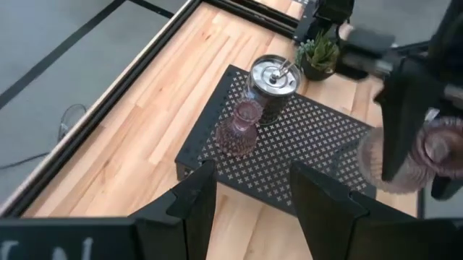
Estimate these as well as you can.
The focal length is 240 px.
finger-to-black perforated tray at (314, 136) gap: 13 inches
